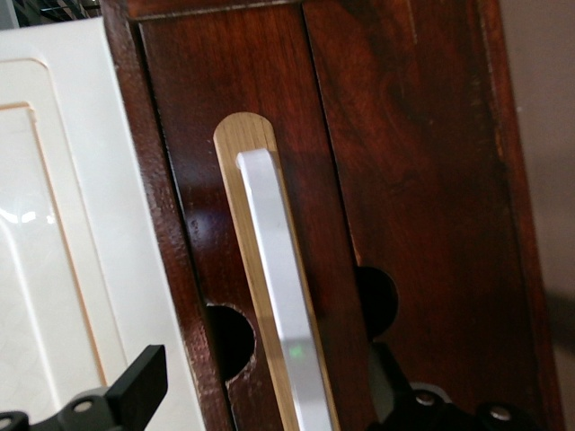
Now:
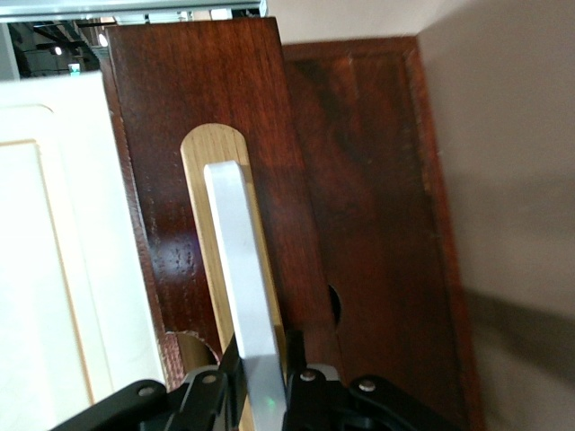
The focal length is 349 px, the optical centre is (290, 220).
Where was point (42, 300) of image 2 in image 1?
[47, 296]
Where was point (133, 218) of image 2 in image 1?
[149, 197]
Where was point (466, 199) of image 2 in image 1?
[555, 164]
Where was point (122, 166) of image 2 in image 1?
[134, 133]
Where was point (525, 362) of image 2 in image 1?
out of view
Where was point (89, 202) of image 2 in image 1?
[96, 178]
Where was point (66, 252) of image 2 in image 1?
[73, 239]
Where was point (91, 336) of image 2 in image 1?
[106, 337]
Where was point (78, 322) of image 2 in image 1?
[90, 322]
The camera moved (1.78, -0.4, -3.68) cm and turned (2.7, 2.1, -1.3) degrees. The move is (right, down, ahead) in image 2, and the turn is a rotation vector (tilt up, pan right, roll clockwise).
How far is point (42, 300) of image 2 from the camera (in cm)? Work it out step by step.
In image 1: (47, 296)
Lens distortion: small
With the camera's turn undone = (47, 296) rotated by (-2.7, -2.1, 1.3) degrees = (23, 310)
Parallax in x = 23 - 42 = -19 px
Pixels from centre = 23 - 290 = -267 px
Depth = (focal length * move right - pixels from centre * move ahead) / parallax = (349 * 1.78 - (-267) * (-3.68)) / (-19) = (621.22 - 982.56) / (-19) = -361.34 / (-19) = 19.0 cm
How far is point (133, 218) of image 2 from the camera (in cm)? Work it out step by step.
In image 1: (149, 197)
Lens distortion: small
With the camera's turn undone = (149, 197) rotated by (-2.7, -2.1, 1.3) degrees = (135, 210)
Parallax in y = 210 - 218 = -8 px, too small to triangulate
Estimated depth ≈ 20.2 cm
